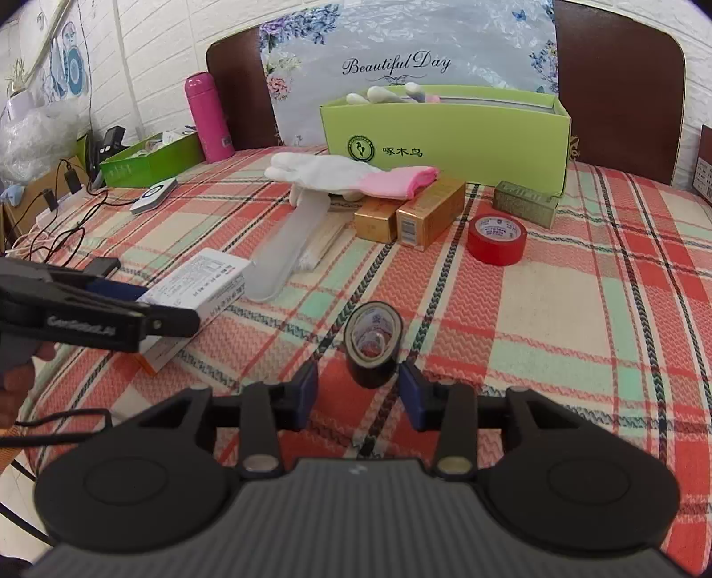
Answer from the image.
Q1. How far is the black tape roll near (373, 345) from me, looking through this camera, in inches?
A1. It's 6.3 inches away.

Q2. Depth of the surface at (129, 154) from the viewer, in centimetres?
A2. Its depth is about 67.5 centimetres.

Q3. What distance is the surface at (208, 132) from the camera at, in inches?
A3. About 22.4 inches from the camera.

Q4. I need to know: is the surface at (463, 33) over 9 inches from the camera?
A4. Yes.

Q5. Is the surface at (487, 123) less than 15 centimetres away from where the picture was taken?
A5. No.

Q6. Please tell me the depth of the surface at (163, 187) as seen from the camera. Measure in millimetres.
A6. About 457 millimetres.

